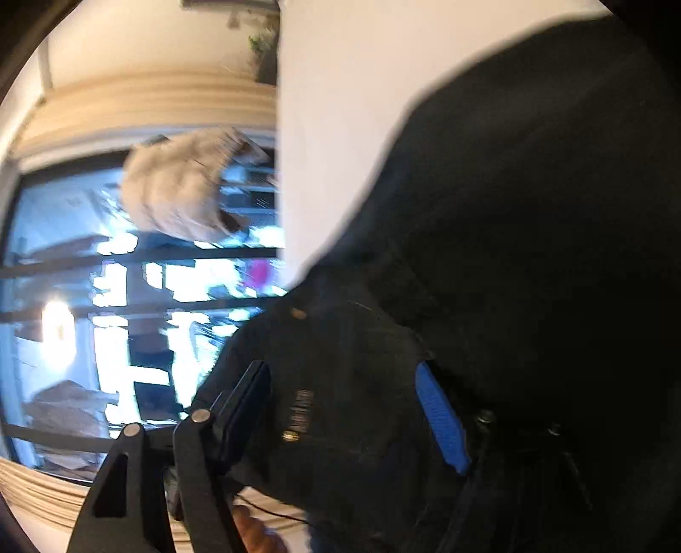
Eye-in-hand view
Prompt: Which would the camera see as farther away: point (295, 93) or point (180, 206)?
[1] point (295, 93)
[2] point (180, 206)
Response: 2

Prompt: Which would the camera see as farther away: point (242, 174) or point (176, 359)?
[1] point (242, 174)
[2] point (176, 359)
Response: 2

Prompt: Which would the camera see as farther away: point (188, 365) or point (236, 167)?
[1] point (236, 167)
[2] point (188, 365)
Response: 2

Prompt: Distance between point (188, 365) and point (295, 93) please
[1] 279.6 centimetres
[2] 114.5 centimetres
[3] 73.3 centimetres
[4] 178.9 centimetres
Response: 1

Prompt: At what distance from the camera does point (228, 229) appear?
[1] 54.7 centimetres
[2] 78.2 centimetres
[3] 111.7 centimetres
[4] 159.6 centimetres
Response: 3

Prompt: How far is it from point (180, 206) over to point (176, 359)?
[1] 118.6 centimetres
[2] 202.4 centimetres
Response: 2

